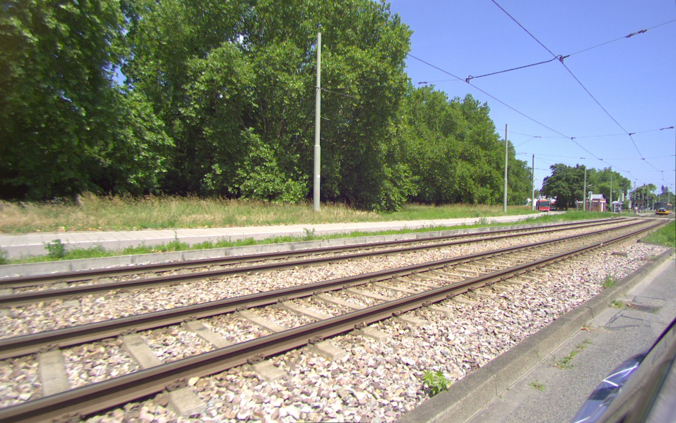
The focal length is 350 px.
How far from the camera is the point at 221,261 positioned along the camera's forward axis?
752cm

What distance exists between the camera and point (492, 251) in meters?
9.62

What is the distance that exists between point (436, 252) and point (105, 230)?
996 cm

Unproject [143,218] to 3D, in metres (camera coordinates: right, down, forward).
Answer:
(-6.70, 0.38, 12.33)

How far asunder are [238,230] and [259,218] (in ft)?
10.1

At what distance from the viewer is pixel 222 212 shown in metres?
14.8

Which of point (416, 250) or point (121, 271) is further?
point (416, 250)

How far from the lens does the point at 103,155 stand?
76.8 ft

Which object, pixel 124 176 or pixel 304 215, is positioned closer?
pixel 304 215

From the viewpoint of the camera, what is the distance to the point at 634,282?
21.6 ft

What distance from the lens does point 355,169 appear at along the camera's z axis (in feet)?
97.9

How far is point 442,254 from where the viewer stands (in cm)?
939

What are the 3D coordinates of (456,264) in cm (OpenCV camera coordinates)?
(288, 128, 816)

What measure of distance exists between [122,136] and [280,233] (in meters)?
11.7

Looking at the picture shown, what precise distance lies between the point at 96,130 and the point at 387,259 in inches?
544

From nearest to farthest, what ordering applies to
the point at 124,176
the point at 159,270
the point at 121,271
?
the point at 121,271
the point at 159,270
the point at 124,176

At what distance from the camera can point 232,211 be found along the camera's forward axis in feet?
50.8

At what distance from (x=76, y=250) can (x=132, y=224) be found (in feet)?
18.9

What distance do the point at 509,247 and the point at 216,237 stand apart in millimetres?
8722

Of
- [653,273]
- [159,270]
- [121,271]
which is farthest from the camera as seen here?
[653,273]

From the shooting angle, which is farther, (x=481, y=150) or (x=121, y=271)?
(x=481, y=150)

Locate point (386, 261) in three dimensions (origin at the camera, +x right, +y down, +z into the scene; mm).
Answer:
(1215, 1177, 7996)

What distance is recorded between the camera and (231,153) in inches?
1066
